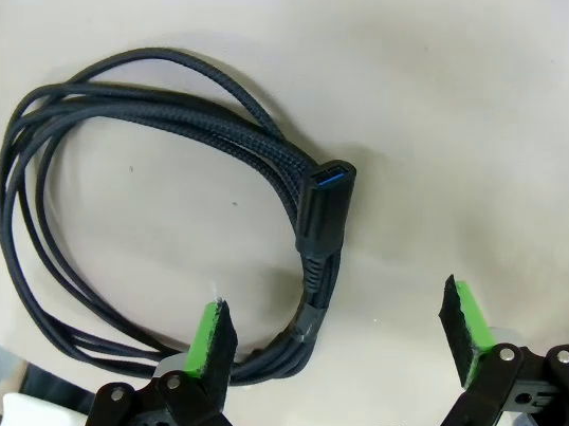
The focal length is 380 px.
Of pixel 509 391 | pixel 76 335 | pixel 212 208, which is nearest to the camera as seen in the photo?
pixel 509 391

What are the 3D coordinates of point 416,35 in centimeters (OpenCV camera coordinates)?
(4.5, -6.0, 11.6)

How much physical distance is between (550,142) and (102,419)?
0.599 ft

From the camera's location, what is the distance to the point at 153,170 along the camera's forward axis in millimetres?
151

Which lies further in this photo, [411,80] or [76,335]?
[76,335]

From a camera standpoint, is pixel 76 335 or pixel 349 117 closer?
pixel 349 117

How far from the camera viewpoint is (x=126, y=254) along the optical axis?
0.176 metres

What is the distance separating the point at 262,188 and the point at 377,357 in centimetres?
12.0

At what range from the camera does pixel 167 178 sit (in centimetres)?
15.3

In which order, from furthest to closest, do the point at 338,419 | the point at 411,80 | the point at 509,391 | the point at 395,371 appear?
the point at 338,419
the point at 395,371
the point at 411,80
the point at 509,391

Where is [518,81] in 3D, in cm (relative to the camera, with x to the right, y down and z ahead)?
(8.7, -4.9, 11.9)

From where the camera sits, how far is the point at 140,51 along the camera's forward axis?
0.124 meters

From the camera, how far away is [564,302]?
0.564 feet

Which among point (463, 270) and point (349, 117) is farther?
point (463, 270)

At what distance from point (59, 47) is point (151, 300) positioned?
13.2 cm

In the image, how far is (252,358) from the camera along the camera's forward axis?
186 mm

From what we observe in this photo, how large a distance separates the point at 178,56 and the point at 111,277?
4.77 inches

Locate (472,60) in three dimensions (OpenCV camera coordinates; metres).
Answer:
(0.067, -0.054, 0.118)

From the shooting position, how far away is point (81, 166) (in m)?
0.153

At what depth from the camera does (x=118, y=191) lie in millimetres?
158

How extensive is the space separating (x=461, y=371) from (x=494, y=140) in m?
0.086

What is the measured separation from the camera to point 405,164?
141 millimetres

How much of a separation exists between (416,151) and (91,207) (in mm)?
144
